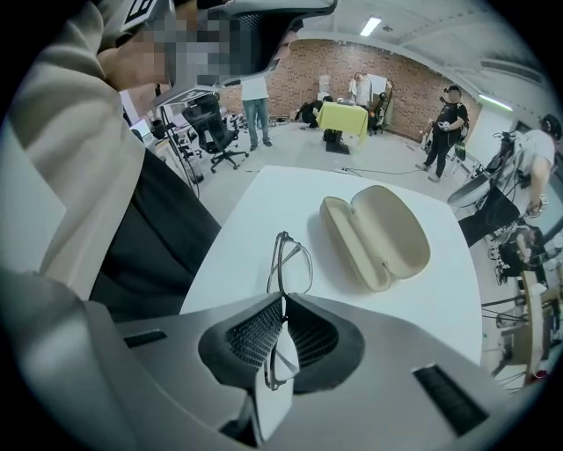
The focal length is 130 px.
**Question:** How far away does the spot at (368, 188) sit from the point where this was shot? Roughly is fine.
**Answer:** 0.2 m

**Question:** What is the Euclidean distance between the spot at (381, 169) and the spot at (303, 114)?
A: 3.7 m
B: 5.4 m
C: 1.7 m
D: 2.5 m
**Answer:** D

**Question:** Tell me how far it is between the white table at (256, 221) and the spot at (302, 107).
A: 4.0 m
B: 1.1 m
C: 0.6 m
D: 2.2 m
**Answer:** A

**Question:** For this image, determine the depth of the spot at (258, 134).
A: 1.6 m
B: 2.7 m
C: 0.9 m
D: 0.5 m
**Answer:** B

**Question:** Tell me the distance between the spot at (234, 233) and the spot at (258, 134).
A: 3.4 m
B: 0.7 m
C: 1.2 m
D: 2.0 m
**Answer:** A

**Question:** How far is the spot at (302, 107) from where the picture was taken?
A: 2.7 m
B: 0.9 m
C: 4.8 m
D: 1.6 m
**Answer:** A

